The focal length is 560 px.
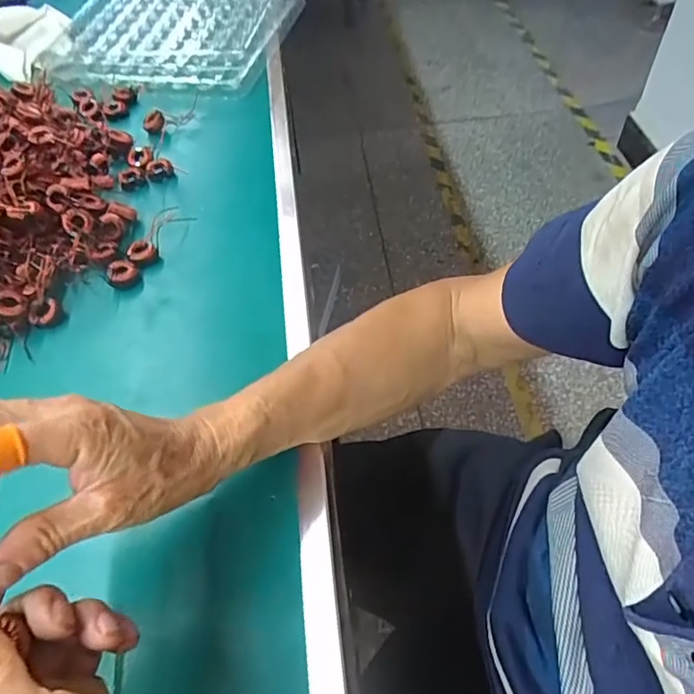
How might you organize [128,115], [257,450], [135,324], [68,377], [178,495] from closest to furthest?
[178,495]
[257,450]
[68,377]
[135,324]
[128,115]

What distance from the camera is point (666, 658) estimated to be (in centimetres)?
22.2

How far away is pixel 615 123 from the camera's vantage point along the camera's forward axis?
1750mm

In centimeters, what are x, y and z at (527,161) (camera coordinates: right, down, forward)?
(54.9, -56.6, 167.2)

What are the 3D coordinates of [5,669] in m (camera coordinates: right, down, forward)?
(-0.133, 0.125, 0.219)

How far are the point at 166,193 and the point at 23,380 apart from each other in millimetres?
242

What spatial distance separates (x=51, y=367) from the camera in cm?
43.9

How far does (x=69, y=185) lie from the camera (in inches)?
20.17

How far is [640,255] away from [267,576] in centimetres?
29.6

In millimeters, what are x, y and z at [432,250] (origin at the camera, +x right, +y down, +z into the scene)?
(225, -256, 1462)

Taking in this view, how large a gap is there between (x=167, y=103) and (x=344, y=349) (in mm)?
485

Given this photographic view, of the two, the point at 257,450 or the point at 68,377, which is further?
the point at 68,377

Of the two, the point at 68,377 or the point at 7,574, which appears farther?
the point at 68,377

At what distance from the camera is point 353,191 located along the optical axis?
154.4cm

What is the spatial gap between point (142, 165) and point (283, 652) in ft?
1.585

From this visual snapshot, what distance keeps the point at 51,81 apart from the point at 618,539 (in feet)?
2.514

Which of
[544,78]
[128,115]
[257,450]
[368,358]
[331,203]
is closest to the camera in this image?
[257,450]

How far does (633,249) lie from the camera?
257 mm

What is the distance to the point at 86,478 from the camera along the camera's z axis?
0.266m

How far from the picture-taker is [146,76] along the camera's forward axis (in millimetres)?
686

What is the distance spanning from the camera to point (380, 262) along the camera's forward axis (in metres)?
1.431

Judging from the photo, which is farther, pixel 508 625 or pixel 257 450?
pixel 508 625

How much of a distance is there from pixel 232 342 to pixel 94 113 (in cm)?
36.3
